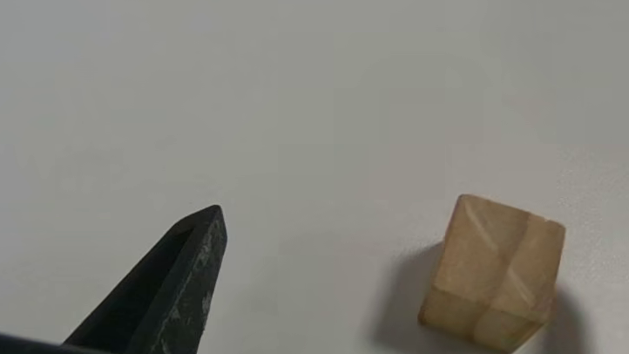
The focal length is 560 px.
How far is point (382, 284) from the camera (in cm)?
14.8
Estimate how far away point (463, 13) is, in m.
0.192
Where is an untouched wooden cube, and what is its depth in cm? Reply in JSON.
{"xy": [491, 294], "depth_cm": 11.9}
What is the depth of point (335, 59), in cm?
18.0
